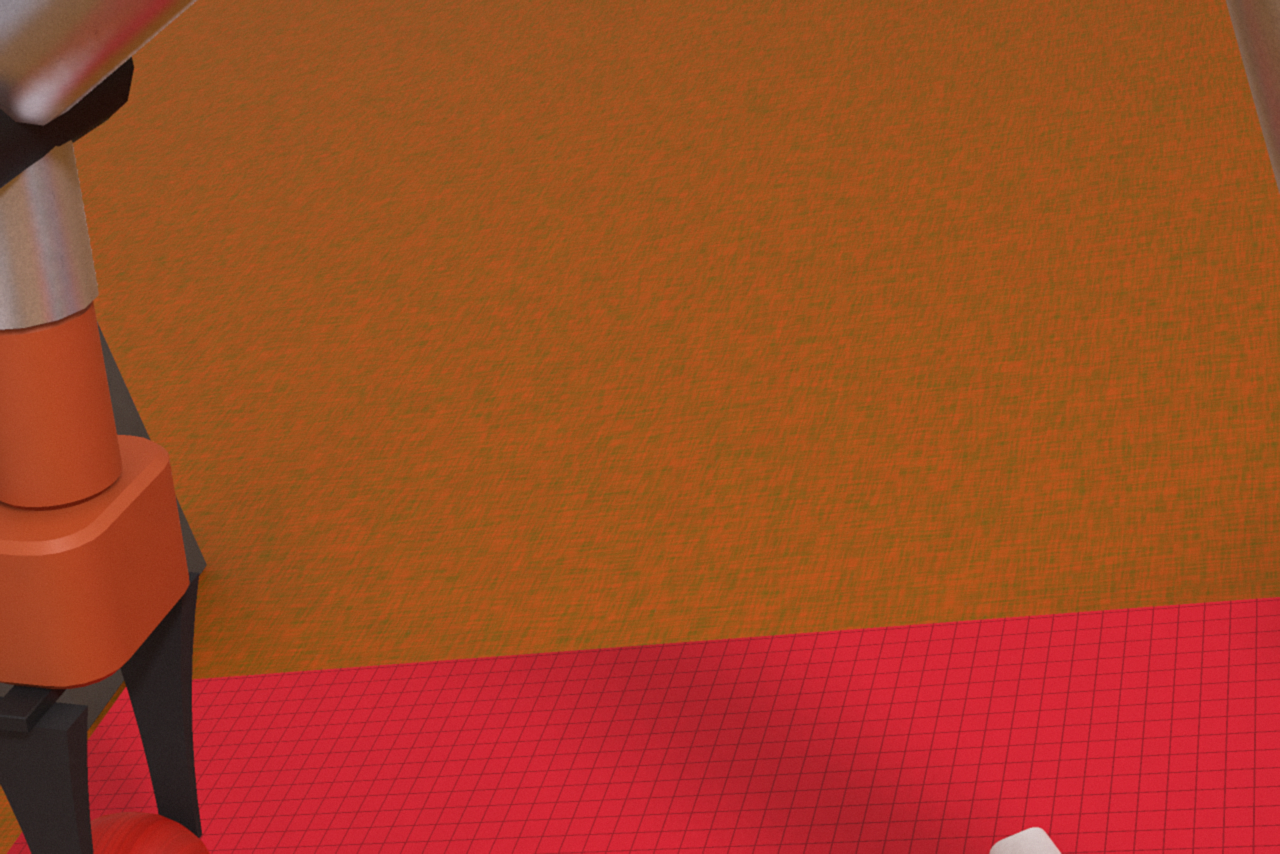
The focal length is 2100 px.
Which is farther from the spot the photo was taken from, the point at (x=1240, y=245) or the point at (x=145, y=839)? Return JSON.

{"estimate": "point at (x=1240, y=245)"}

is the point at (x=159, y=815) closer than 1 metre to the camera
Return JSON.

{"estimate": true}

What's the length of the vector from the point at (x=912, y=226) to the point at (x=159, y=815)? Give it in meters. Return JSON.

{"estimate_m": 2.46}

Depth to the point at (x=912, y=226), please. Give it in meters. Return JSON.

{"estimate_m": 3.10}

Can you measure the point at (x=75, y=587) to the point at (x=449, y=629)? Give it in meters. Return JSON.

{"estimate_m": 1.86}

